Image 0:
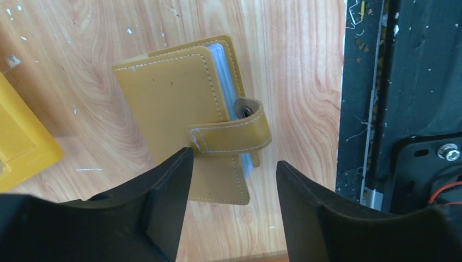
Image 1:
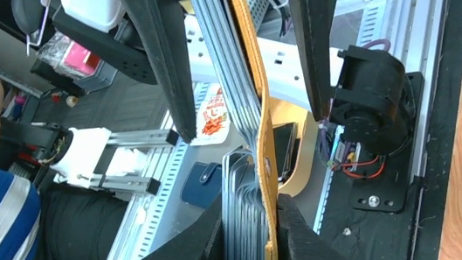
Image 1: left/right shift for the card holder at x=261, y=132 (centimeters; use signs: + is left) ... -0.3
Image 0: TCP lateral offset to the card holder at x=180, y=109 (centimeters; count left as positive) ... 3.1
